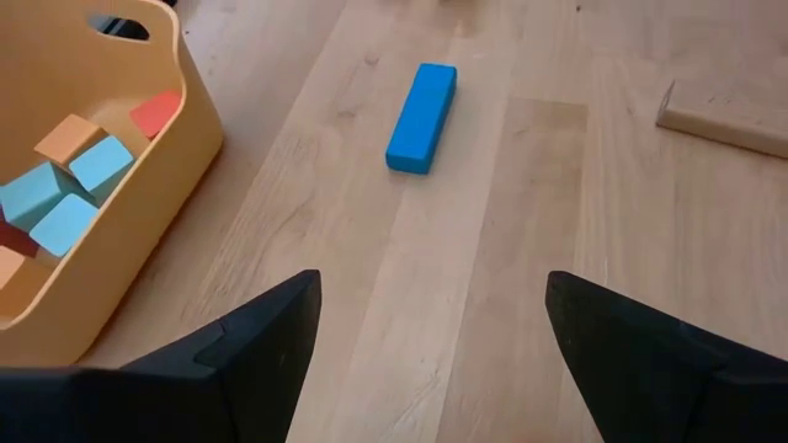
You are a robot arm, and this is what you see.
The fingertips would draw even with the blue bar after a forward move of 156mm.
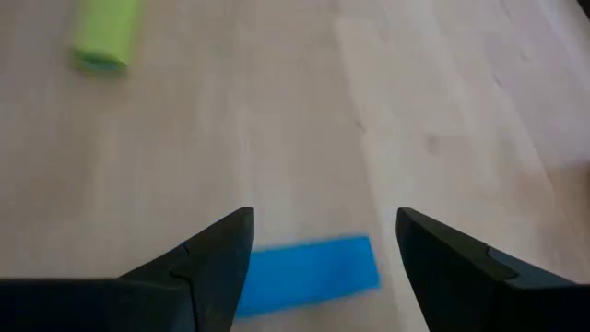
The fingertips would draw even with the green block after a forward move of 67mm.
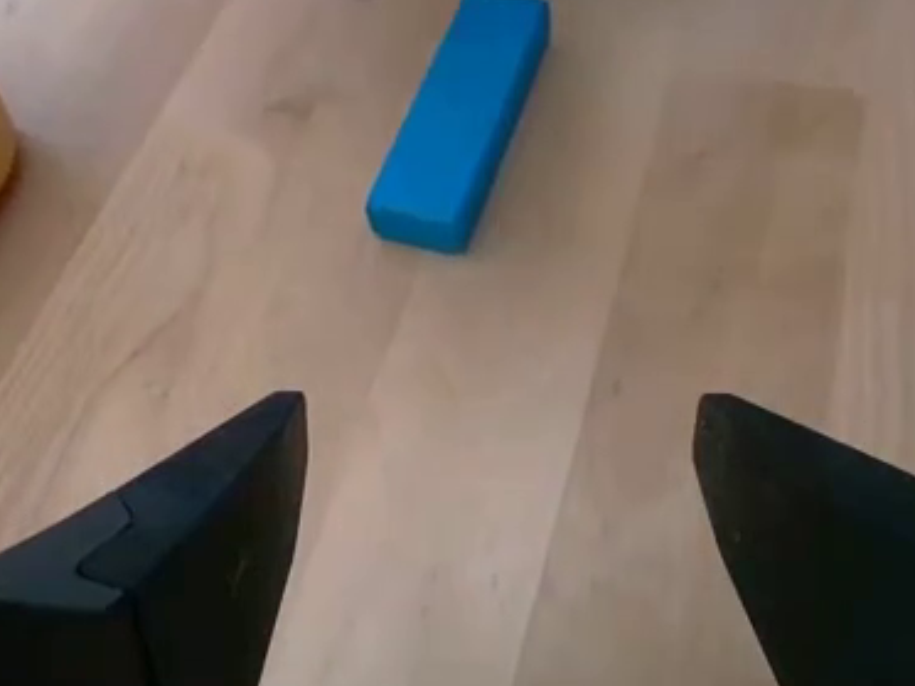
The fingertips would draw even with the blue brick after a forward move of 113mm.
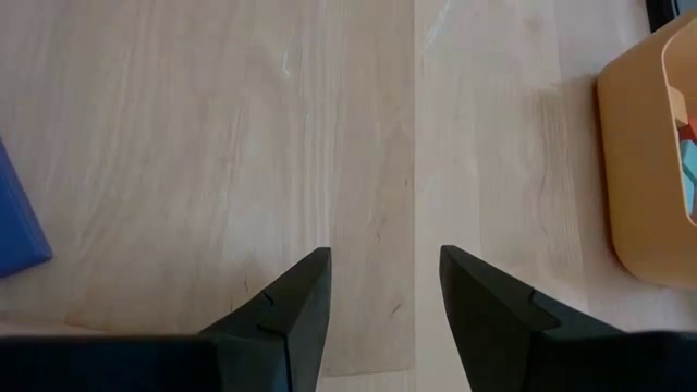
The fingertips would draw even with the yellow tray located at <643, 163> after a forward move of 140mm.
